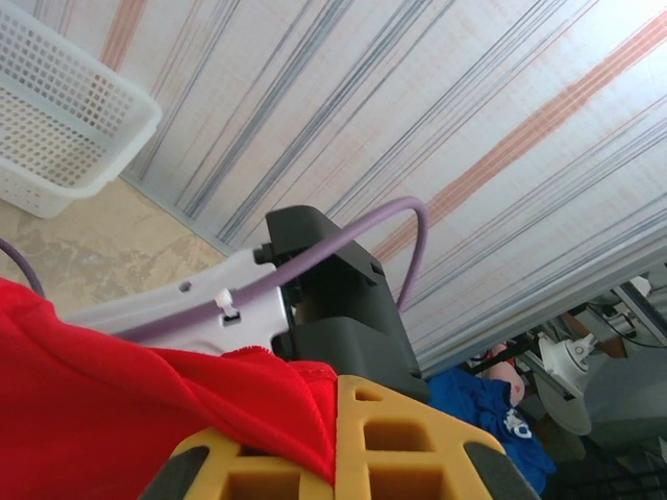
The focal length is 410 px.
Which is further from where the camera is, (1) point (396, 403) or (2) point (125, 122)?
(2) point (125, 122)

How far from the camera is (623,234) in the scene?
0.60 metres

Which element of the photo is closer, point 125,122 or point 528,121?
point 528,121

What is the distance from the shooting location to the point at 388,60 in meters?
0.54

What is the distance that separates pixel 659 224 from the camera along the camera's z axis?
0.58 m

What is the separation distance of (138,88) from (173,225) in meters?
0.22

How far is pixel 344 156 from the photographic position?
0.62 m

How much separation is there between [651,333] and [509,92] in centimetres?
56.5

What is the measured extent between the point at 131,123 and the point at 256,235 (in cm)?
27.2

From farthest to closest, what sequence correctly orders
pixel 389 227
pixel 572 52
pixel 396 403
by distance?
pixel 389 227 > pixel 572 52 > pixel 396 403

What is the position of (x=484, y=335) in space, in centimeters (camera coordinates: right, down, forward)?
(27.8, 15.9, 72.6)

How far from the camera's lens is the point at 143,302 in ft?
0.61

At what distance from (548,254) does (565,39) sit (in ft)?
1.03

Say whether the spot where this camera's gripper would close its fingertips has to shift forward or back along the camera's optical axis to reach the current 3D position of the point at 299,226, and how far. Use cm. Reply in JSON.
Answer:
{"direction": "forward", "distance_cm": 10.5}

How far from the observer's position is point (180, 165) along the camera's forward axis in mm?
693

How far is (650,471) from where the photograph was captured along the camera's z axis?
2.03 meters

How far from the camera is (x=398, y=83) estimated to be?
1.800ft

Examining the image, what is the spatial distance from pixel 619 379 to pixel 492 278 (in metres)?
2.20

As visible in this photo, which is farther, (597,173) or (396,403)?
(597,173)

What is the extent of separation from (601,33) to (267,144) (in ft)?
1.50

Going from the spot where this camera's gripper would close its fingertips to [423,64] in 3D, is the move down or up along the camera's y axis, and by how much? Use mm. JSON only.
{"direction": "up", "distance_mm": 274}

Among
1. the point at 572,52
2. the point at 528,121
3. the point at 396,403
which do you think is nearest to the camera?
the point at 396,403

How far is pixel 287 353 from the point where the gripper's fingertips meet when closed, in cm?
7.6

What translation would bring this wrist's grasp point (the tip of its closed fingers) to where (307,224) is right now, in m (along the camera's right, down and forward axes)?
(-0.011, -0.045, 0.106)

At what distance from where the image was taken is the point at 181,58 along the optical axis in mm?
591

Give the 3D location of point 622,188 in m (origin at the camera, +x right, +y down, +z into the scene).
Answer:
(0.410, -0.083, 0.561)

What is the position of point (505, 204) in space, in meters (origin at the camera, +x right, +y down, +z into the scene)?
(0.267, -0.064, 0.611)
